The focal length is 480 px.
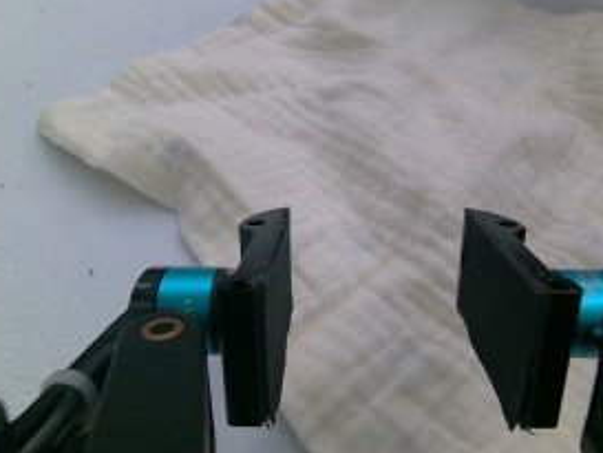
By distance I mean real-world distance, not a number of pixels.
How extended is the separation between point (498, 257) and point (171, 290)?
2.23 inches

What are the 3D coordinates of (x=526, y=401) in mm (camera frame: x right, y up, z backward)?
(35, -27, -72)

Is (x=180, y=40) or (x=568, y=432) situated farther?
(x=180, y=40)

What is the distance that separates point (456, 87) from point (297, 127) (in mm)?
91

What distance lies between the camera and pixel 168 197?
19.1 cm

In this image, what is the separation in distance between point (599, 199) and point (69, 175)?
0.221m

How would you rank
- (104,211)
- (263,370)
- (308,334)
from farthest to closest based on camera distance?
(104,211) → (308,334) → (263,370)

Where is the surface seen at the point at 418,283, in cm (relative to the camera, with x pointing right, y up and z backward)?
(4.2, -2.1, -16.9)

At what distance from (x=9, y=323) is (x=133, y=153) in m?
0.082

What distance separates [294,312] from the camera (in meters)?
0.161

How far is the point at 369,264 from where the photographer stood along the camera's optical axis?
6.86 inches

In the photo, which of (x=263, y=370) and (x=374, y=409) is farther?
(x=374, y=409)

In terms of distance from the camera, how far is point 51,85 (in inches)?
9.21

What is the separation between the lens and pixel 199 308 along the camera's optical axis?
7.8 cm

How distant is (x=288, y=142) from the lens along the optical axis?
0.702 feet

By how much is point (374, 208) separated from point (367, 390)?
0.074m

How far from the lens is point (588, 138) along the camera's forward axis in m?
0.224

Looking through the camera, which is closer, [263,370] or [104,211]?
[263,370]

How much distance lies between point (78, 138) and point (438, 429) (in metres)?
0.182

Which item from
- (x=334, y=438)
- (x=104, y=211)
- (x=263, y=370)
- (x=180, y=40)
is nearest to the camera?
(x=263, y=370)

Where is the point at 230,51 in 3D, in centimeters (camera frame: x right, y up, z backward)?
(-3.7, 9.3, -25.7)

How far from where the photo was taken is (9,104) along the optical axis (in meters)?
0.223

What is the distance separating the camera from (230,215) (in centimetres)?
18.6
